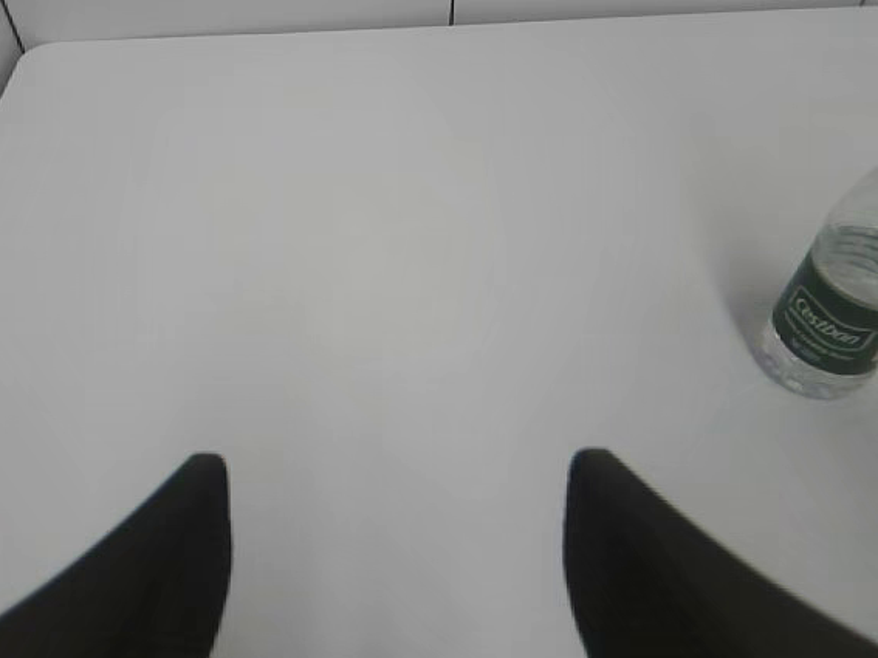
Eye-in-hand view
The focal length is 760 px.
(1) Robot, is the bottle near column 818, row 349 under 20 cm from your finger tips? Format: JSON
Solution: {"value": false}
